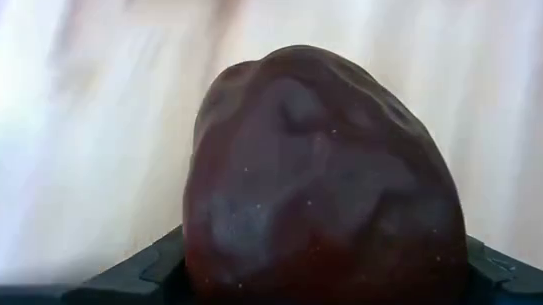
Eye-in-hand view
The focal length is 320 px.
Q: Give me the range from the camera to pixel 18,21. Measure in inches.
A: 9.7 inches, roughly.
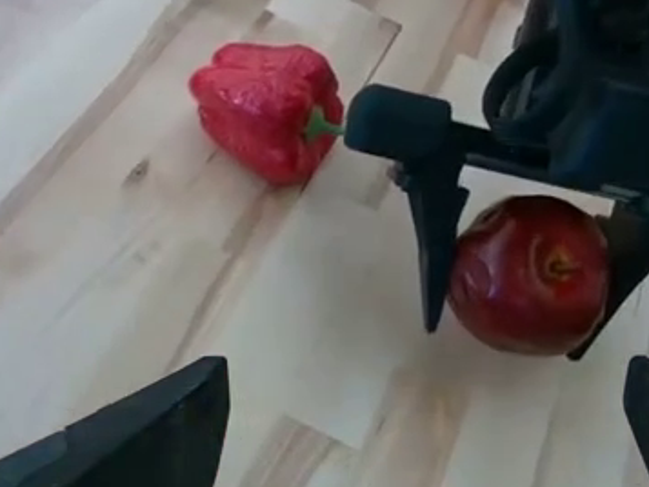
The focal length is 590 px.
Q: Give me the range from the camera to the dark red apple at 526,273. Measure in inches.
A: 9.1 inches, roughly.
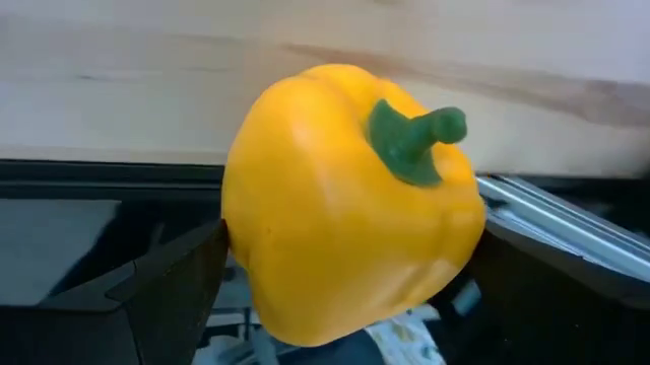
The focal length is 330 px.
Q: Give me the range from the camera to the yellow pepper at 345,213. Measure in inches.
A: 2.8 inches, roughly.
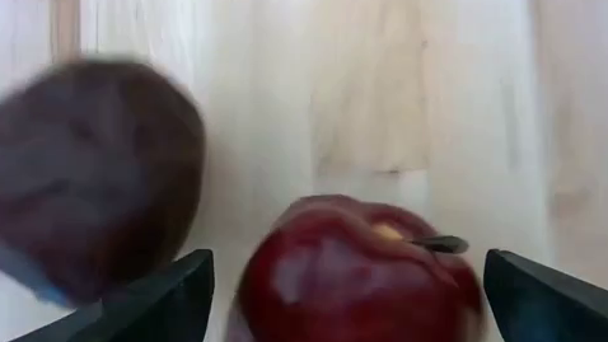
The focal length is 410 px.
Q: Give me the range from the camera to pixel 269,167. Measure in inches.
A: 6.0 inches, roughly.
